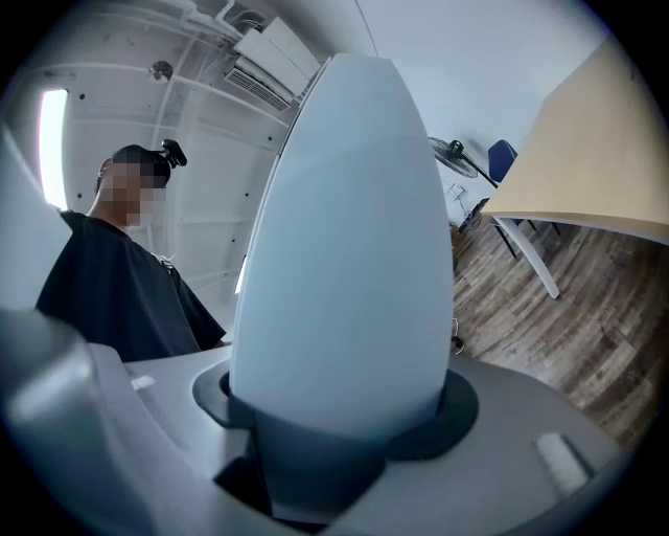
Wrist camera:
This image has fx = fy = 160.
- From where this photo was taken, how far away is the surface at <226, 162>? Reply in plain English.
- I'd say 2.11 m.
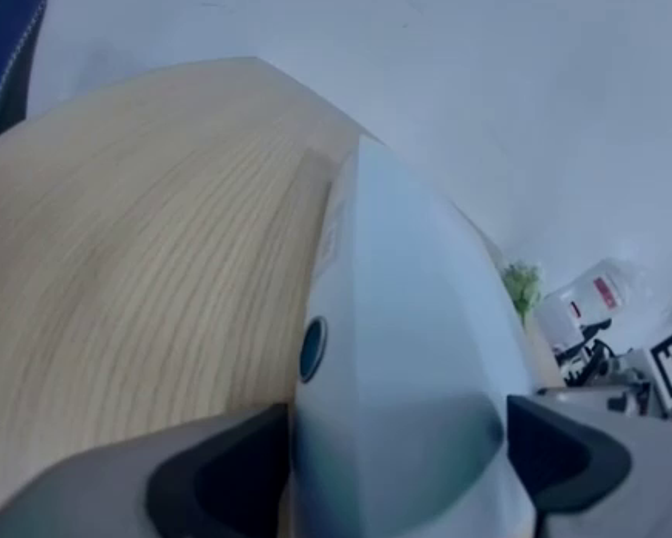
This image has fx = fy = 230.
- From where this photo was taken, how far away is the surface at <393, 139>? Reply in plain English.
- I'd say 0.55 m.
